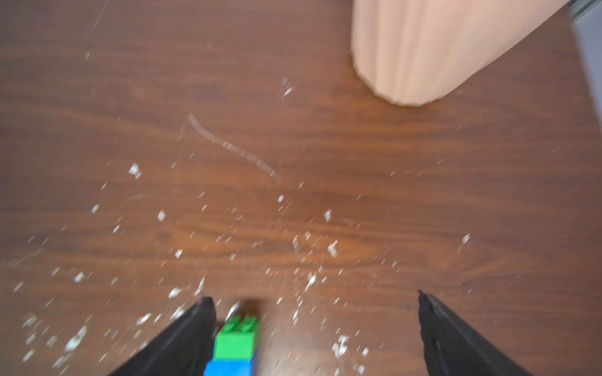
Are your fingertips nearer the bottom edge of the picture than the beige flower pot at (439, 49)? Yes.
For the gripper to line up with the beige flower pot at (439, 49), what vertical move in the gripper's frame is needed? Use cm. That's 10.9 centimetres up, gripper frame.
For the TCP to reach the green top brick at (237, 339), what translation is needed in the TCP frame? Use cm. Travel 6.3 centimetres to the left, 9.6 centimetres down and 4.3 centimetres forward.
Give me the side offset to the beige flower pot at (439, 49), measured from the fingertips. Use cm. For the beige flower pot at (439, 49): 11.2 centimetres to the right.
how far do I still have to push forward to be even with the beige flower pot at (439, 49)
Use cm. Looks like 15.9 centimetres.
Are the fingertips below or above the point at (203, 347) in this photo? The fingertips appear above the point at (203, 347) in the photo.
